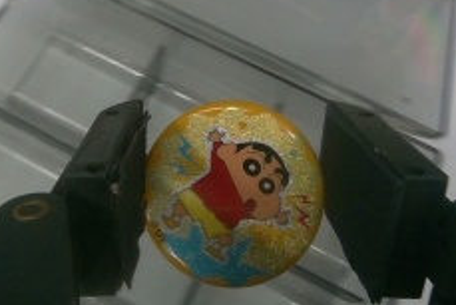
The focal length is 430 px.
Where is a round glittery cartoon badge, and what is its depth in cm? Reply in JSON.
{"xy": [233, 194], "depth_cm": 8.5}
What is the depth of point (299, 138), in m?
0.088
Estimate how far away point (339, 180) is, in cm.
8.8
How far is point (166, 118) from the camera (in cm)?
21.0
